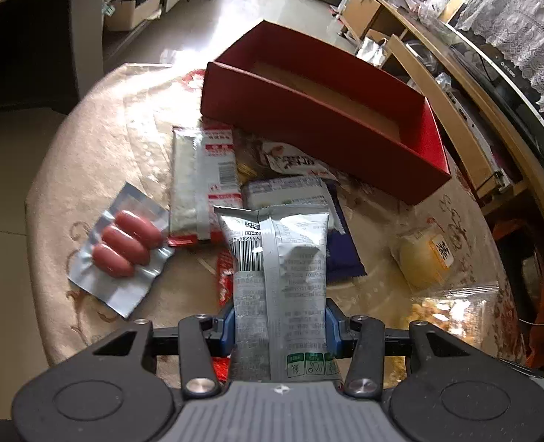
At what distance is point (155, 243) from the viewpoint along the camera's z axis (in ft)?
0.62

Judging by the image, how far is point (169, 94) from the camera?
0.28 metres

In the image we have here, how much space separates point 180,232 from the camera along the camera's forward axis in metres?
0.19

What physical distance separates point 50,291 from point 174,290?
0.10 metres

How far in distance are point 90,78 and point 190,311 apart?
51.8 cm

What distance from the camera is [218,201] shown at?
0.675ft

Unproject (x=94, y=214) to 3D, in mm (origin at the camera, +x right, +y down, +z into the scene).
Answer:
(-145, -8, 192)

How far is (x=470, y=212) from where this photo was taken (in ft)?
1.15

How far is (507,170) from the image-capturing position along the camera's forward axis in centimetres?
40.1

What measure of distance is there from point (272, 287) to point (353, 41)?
175.9 cm

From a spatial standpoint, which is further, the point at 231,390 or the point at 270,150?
the point at 270,150

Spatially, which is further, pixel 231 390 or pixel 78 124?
pixel 78 124

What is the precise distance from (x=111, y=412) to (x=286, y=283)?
0.09 meters

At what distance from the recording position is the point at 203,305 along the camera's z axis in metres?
0.19

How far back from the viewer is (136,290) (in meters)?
0.17

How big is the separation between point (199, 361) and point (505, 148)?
0.69 meters

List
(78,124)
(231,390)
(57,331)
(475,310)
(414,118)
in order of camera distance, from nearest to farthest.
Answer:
(231,390) < (57,331) < (475,310) < (78,124) < (414,118)

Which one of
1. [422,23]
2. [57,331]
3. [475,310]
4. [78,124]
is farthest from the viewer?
[422,23]

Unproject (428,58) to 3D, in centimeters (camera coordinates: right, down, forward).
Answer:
(46.8, -50.8, 63.5)

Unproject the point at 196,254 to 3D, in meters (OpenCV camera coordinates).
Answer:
(-0.057, 0.025, 0.204)

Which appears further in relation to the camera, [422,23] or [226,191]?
[422,23]

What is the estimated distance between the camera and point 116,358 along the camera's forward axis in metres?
0.06

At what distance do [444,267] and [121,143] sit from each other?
0.33m
